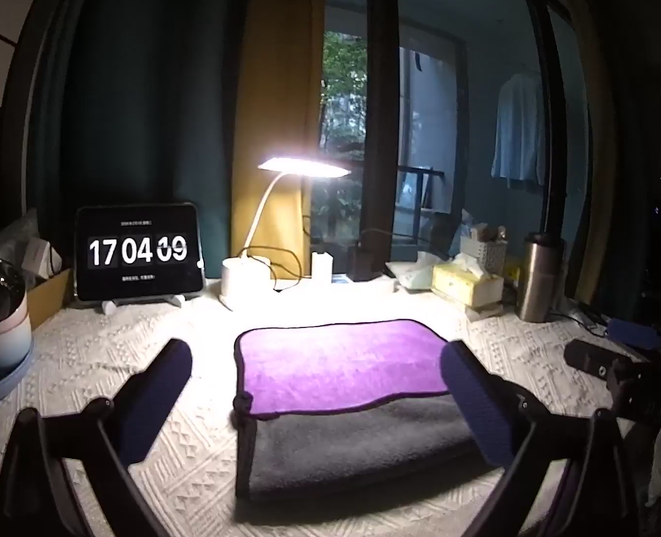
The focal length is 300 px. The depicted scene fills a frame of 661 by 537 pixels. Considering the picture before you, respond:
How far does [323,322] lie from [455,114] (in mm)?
2421

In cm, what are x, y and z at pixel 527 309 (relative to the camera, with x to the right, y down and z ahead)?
(38.1, 8.2, 48.5)

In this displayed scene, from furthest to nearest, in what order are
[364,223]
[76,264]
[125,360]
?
[364,223] > [76,264] > [125,360]

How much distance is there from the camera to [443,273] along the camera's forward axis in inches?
22.62

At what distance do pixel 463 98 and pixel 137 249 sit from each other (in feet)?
8.572

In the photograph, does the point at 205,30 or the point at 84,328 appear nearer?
the point at 84,328

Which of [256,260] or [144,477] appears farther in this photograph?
[256,260]

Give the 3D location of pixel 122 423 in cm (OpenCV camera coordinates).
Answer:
(-5.6, 4.3, 5.9)

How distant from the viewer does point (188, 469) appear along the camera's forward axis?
183mm

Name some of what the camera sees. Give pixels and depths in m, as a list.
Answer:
- towel (340,362): 0.368 m
- tablet clock (137,249): 0.461 m
- steel flask (537,277): 0.460 m
- lit desk lamp (301,167): 0.412 m
- white patterned tablecloth (119,362): 0.294 m
- tissue box (467,284): 0.506 m

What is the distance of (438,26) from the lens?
1773mm

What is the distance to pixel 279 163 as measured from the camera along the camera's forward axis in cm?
37.2

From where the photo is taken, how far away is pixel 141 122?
44.5cm

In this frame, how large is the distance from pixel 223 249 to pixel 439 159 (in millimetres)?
2378

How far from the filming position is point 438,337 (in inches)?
17.25

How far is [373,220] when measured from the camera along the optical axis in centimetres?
76.5

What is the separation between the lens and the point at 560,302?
466 mm

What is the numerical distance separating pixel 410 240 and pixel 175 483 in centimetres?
260.8
